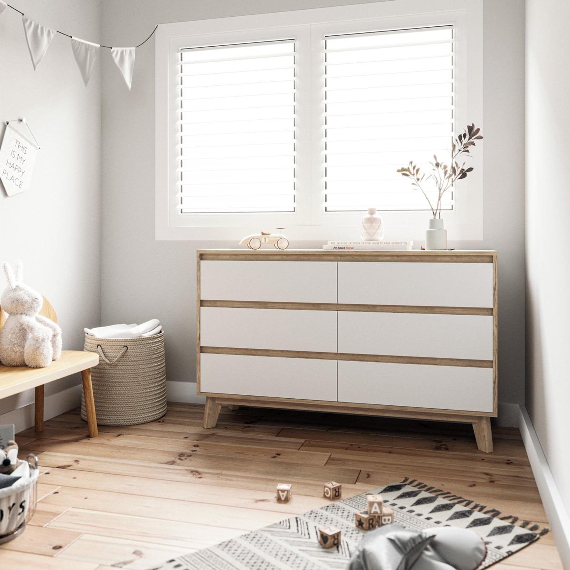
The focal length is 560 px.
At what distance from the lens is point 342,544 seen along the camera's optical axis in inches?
62.4

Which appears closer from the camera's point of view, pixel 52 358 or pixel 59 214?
pixel 52 358

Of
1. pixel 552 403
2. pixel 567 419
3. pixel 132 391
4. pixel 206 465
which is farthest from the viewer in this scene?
pixel 132 391

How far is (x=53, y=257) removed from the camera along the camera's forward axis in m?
2.82

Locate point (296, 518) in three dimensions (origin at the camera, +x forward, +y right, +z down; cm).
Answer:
(175, 4, 72)

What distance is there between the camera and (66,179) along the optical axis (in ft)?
9.52

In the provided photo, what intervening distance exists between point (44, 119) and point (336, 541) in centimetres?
230

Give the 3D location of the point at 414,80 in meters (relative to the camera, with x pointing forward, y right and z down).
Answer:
(2.72, 0.62, -0.98)

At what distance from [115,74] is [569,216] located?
2571 millimetres

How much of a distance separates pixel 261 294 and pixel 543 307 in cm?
117

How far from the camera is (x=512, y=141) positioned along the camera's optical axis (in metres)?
2.61

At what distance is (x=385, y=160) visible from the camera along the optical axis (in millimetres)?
2791

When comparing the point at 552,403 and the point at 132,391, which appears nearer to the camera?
the point at 552,403

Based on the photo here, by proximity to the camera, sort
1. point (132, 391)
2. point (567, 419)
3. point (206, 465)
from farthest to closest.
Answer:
point (132, 391), point (206, 465), point (567, 419)

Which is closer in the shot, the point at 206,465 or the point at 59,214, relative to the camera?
the point at 206,465

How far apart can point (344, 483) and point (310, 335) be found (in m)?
0.71

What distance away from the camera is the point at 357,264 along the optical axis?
8.02 ft

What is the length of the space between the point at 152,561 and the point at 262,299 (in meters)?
1.28

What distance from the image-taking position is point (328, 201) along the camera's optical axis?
2879 mm

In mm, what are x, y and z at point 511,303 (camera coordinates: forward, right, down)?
(2641, 1058, 88)

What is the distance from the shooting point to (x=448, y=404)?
2.35m

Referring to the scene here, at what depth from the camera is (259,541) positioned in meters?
1.60

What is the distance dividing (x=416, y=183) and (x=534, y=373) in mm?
1036
